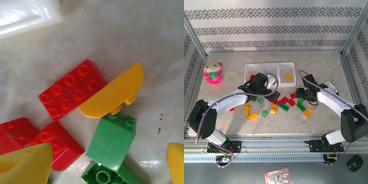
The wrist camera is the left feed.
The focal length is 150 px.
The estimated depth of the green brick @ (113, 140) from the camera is 126 millimeters.
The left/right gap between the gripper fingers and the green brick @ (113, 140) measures 3 millimeters to the right.
